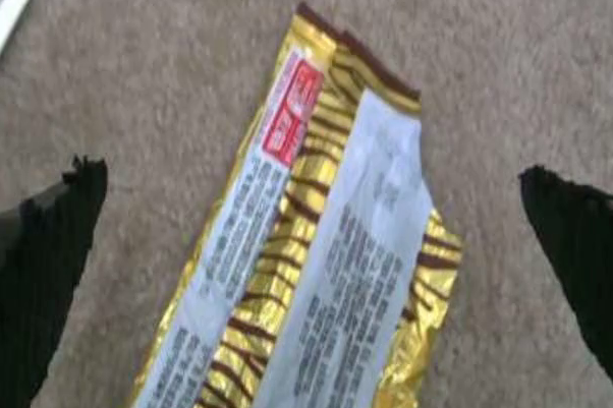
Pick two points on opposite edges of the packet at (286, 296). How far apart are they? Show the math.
Actual span ≈ 7.3 cm
Edges: (192, 255), (427, 358)
Span in the image = √((427 − 192)² + (358 − 255)²) = 257 px
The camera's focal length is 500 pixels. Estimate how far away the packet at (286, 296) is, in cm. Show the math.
Distance = focal length × actual span ÷ span in the image = 500 × 7.3 ÷ 257 = 14.2 cm
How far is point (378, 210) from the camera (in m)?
0.155
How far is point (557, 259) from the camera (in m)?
0.109
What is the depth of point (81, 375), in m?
0.138
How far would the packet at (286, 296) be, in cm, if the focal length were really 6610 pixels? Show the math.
Distance = focal length × actual span ÷ span in the image = 6610 × 7.3 ÷ 257 = 187.8 cm
